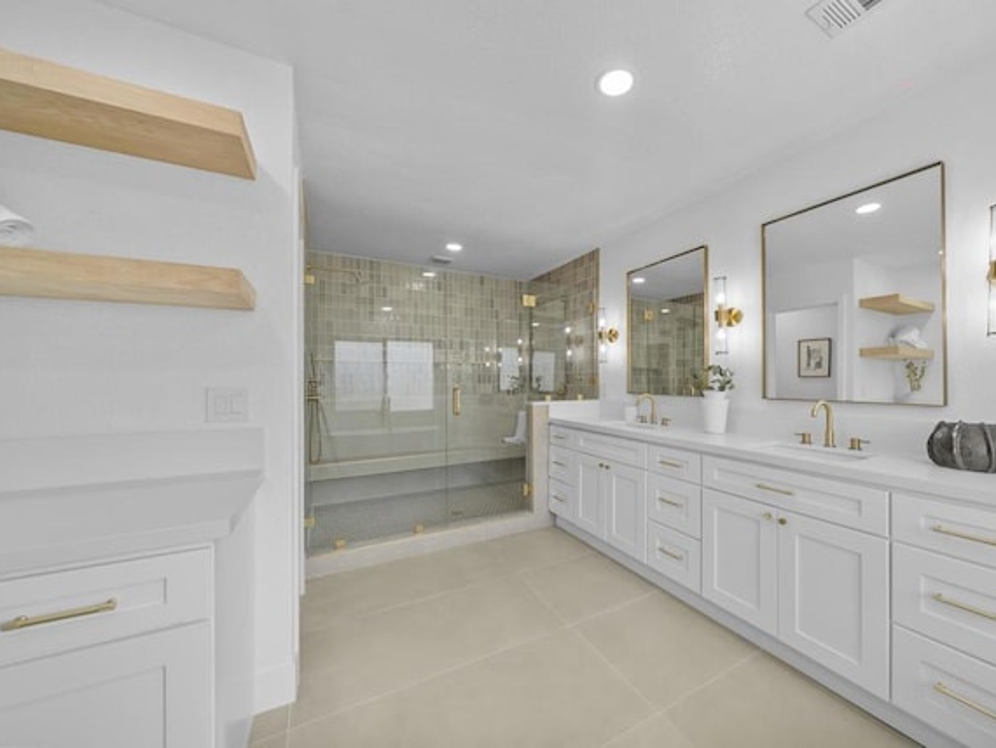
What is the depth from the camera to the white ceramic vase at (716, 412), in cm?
247.3
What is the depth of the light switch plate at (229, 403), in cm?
143.3
